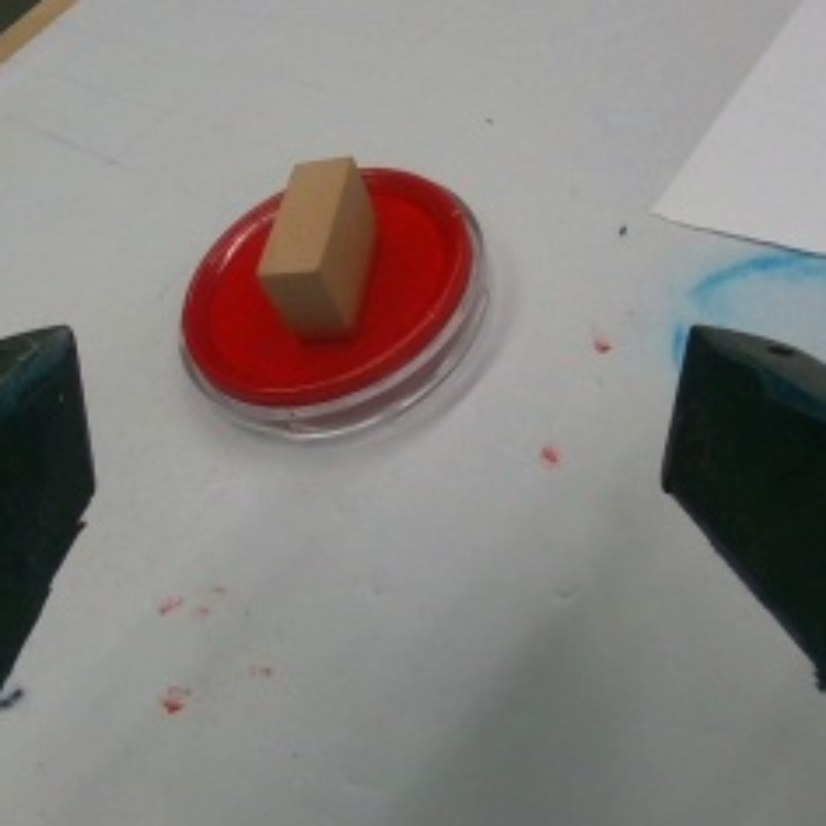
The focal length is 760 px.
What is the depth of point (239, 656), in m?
0.155
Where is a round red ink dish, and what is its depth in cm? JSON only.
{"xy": [299, 390], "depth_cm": 17.1}
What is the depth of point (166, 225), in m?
0.251
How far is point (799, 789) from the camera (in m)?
0.112
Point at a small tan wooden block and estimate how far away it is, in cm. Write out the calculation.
Location: (320, 243)
Edge pixels: (316, 162), (316, 337)
Size in pixels = 337 - 162 = 175 px
Physical size: about 4.0 cm
Distance from the camera = focal length * physical size / size in pixels = 760 * 4.0 / 175 = 17.4 cm
